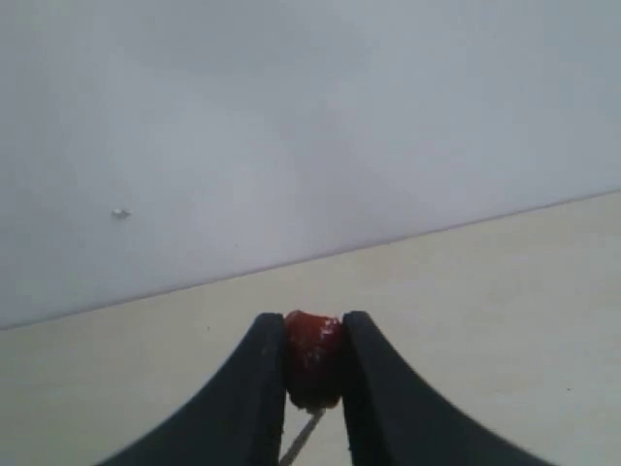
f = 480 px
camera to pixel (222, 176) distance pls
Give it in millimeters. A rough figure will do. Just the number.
442

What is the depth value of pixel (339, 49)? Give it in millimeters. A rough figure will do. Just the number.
340

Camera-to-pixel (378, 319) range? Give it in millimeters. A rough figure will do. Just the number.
419

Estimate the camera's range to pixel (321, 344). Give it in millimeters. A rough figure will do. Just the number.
109

